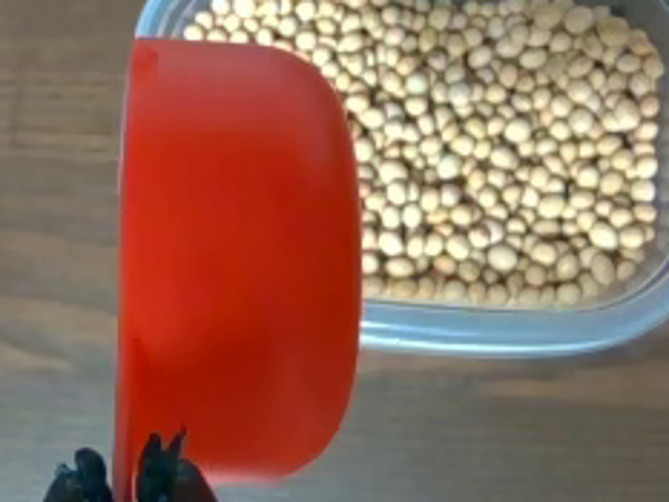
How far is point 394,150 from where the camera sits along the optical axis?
0.941ft

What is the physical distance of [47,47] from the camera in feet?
1.142

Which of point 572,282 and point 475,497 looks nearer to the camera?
point 572,282

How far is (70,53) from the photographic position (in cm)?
34.7

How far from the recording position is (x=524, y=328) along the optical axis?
0.265 metres

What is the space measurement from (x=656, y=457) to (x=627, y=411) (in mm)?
16

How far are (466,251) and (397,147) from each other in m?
0.036

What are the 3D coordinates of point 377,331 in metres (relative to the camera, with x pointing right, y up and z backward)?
(0.010, -0.022, -0.265)

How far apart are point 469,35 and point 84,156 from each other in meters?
0.144

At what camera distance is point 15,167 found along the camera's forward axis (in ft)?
1.129

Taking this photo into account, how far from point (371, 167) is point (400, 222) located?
0.018m

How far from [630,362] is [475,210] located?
8.3 cm

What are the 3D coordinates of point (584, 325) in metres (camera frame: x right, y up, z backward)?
(0.062, -0.019, -0.265)

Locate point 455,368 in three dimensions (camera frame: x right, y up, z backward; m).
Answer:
(0.037, -0.039, -0.332)

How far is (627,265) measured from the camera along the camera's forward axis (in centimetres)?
27.9

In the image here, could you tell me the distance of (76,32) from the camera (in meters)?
0.348

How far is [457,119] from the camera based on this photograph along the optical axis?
0.291 m

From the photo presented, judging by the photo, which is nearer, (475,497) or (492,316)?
(492,316)

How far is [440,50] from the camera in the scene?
29.3 cm
